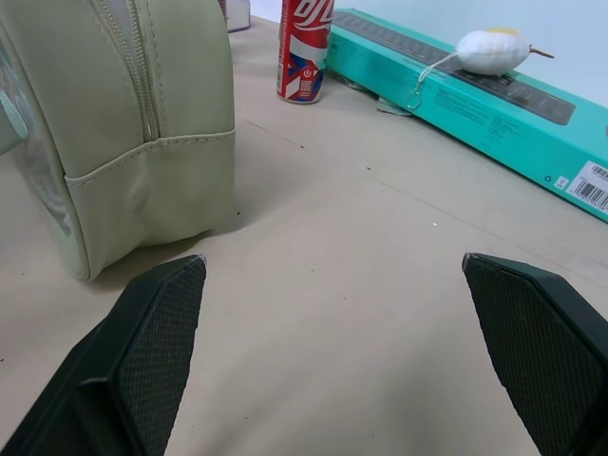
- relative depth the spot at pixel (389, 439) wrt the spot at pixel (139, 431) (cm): 10
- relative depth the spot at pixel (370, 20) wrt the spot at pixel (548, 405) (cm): 49
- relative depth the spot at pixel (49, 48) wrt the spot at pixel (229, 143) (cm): -7
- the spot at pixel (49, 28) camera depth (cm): 13
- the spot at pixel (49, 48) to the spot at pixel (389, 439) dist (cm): 20
